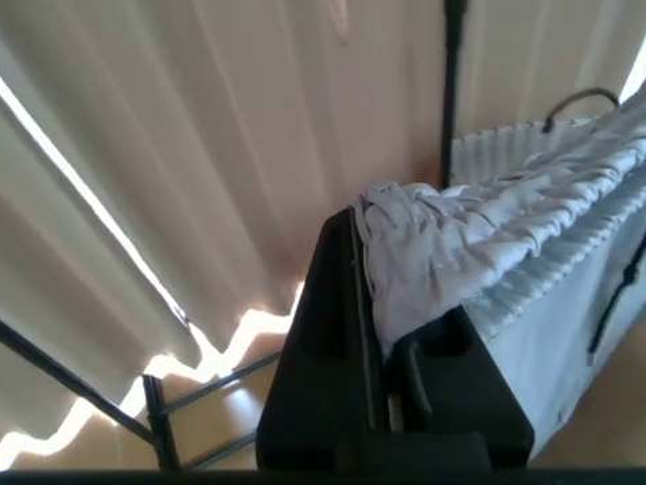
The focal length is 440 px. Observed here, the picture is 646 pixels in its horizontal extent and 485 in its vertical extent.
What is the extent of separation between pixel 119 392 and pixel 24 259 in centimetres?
46.2

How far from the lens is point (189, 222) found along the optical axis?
885 mm

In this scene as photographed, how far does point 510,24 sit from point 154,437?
3.866 ft

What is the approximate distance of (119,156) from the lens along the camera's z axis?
0.732 meters

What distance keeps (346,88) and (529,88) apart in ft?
1.630

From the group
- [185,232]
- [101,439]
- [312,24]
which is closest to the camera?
[312,24]

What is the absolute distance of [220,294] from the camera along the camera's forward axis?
1.052 metres

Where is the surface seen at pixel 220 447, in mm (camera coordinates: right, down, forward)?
(-238, 475, 1021)

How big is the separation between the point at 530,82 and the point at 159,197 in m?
0.872

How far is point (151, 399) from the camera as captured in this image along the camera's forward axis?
1104 mm

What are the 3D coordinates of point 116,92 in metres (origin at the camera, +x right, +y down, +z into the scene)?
(-0.315, -0.229, 0.678)

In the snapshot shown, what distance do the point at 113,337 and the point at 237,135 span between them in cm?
57.9

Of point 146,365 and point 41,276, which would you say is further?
point 146,365

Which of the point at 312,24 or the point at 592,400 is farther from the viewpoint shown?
the point at 592,400

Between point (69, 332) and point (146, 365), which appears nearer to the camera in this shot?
point (69, 332)

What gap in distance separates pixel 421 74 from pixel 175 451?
998mm

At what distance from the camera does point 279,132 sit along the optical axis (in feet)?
2.688

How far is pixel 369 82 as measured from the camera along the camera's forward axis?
843 mm

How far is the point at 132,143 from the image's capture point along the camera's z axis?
738 millimetres

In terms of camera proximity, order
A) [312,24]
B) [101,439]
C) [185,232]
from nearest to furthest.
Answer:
[312,24] < [185,232] < [101,439]

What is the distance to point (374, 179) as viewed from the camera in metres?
1.017

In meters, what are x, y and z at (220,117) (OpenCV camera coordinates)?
(-0.177, -0.215, 0.763)

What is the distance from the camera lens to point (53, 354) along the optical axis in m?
0.927
